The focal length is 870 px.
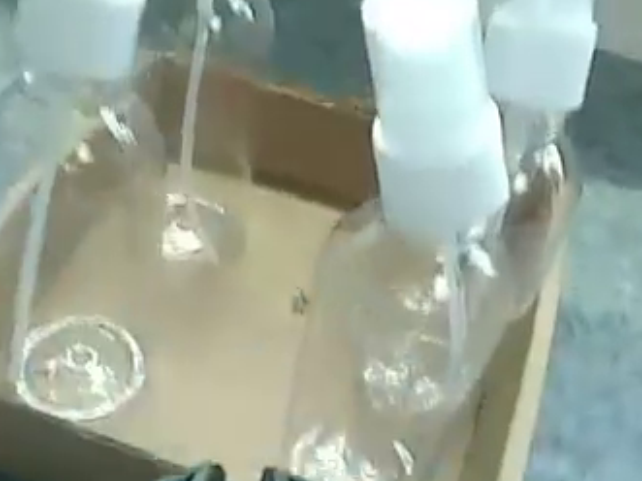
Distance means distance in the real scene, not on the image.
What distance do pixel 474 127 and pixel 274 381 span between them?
0.129 m

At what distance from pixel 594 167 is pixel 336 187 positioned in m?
0.116

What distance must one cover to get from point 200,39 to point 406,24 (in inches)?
4.34

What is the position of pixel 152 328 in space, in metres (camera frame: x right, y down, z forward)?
(-0.052, 0.027, 0.266)

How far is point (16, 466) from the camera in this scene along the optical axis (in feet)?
0.709

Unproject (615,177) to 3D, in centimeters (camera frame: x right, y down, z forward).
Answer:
(12.0, -2.5, 36.2)

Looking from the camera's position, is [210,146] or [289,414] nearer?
[289,414]

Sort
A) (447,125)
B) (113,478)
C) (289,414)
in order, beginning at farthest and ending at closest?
1. (289,414)
2. (113,478)
3. (447,125)

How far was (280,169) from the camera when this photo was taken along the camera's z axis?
12.76 inches

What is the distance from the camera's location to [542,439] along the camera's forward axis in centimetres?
25.8

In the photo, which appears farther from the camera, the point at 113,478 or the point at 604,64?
the point at 604,64

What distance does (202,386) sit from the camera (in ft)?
0.830

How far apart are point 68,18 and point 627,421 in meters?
0.198

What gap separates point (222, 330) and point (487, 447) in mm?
92

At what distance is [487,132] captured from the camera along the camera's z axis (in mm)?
155

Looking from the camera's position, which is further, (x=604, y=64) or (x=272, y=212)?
(x=604, y=64)

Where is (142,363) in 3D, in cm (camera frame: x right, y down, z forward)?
(-5.3, 3.6, 25.6)

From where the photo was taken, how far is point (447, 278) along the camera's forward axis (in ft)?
0.565

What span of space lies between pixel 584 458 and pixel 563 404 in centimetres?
2.0

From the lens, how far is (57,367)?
0.249m

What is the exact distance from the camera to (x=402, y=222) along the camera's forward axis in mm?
164

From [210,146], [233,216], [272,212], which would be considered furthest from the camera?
[272,212]

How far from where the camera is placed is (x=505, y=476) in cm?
19.6
